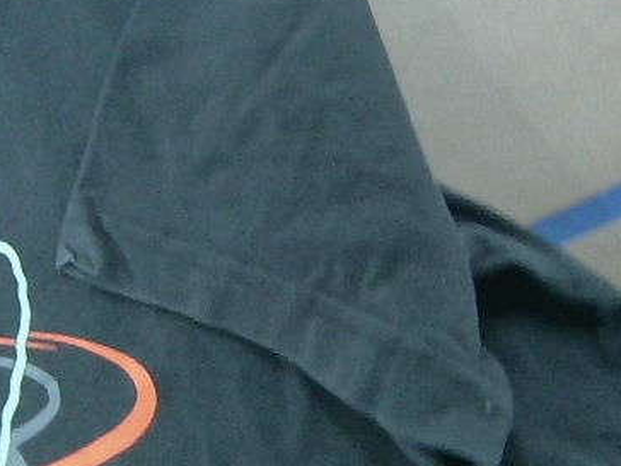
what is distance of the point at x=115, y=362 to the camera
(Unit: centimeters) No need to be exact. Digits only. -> 28
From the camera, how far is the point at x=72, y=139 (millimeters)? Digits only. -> 298
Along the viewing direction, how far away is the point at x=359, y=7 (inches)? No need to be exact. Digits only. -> 10
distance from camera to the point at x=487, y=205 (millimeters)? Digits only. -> 242
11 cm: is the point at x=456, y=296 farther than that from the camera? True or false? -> true
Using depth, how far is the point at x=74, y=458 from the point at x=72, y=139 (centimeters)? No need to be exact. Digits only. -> 12
